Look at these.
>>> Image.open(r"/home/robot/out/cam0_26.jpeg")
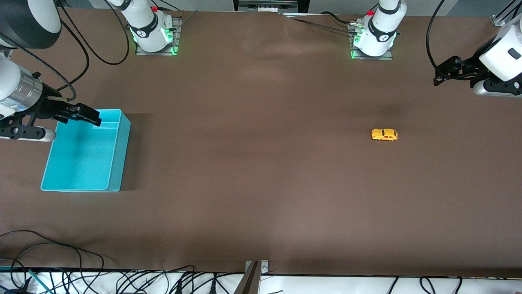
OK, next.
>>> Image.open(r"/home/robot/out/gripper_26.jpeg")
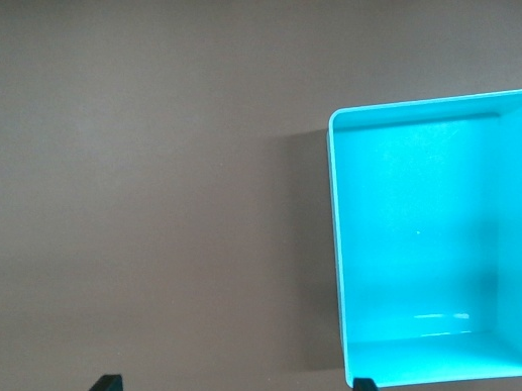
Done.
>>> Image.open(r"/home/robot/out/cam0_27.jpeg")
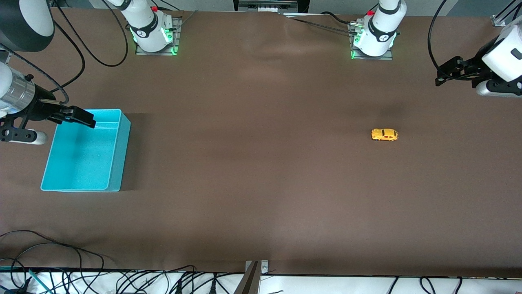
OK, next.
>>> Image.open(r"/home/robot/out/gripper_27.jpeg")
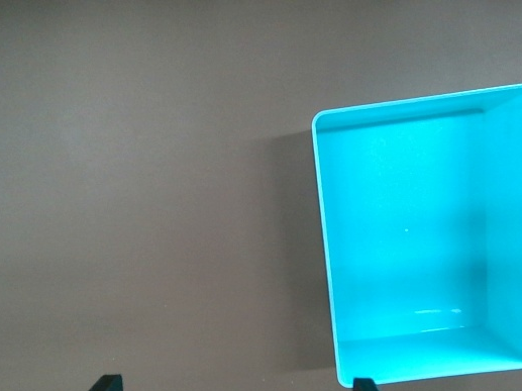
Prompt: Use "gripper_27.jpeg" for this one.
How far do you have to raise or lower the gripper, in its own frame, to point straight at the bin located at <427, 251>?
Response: 0.2 inches up

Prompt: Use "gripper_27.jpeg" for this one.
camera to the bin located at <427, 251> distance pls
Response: around 21.0 inches

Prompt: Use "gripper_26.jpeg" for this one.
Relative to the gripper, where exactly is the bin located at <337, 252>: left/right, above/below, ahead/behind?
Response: 3.6 inches right; 0.7 inches up; 10.9 inches forward

